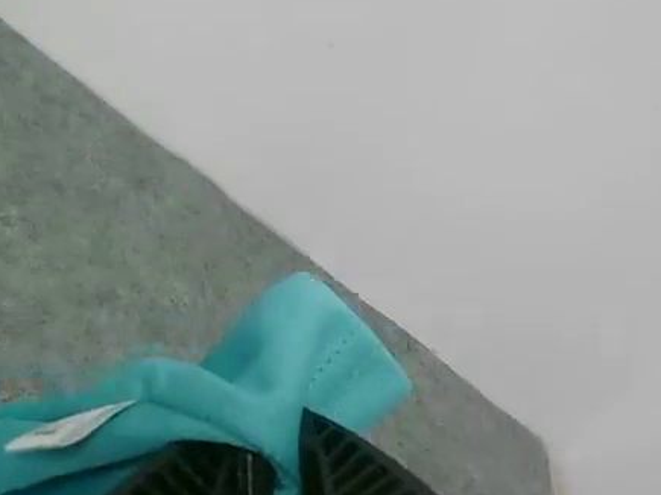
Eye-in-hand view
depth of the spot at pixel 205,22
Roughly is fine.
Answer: 17 in
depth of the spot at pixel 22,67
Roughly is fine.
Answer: 16 in
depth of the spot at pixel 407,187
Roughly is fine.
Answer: 20 in
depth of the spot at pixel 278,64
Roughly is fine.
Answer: 17 in
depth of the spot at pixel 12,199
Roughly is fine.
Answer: 14 in
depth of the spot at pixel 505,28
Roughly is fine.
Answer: 16 in
